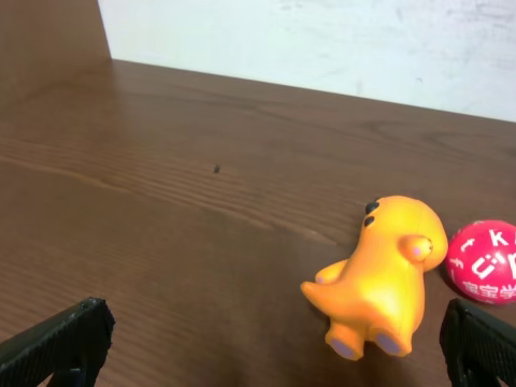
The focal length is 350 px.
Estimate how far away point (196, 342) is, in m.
0.245
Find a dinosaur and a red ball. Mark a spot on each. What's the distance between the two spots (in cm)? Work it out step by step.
Dinosaur: at (381, 273), depth ≈ 21.9 cm
Red ball: at (492, 261), depth ≈ 24.5 cm
Difference in the image plane ≈ 8.8 cm
Depth difference = 24.5 - 21.9 = 2.6 cm
Distance = √(difference in the image plane² + depth difference²) = √(8.8² + 2.6²) = 9.2 cm
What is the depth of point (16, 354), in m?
0.064
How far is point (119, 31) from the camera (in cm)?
65.9
